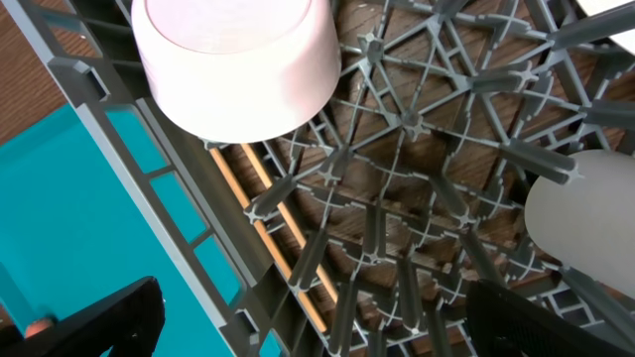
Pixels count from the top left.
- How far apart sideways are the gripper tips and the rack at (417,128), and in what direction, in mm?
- Right 69 millimetres
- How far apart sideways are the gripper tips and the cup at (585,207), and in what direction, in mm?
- Right 141 millimetres
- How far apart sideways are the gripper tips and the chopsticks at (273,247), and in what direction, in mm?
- Left 35 millimetres
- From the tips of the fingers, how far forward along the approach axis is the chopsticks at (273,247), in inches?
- 5.9 inches
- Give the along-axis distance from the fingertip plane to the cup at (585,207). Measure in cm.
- 7.4 centimetres
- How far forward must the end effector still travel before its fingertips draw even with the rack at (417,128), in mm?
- 140 millimetres
